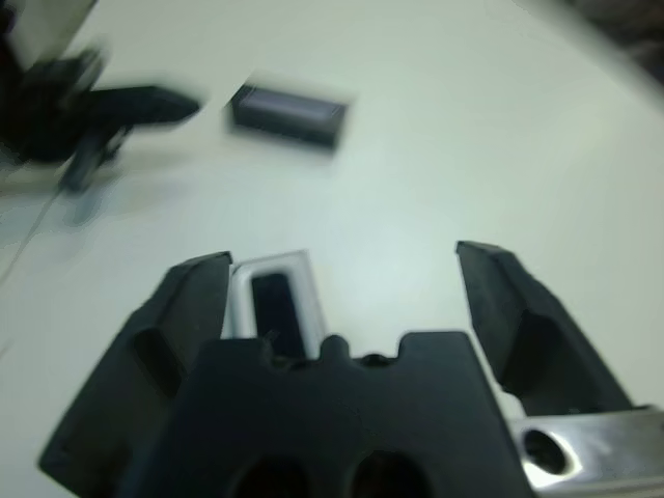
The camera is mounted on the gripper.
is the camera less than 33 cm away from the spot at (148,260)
yes
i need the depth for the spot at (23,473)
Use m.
0.14
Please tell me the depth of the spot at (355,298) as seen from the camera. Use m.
0.22
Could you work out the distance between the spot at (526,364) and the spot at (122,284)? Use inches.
9
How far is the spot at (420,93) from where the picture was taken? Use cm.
38
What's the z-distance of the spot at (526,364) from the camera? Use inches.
3
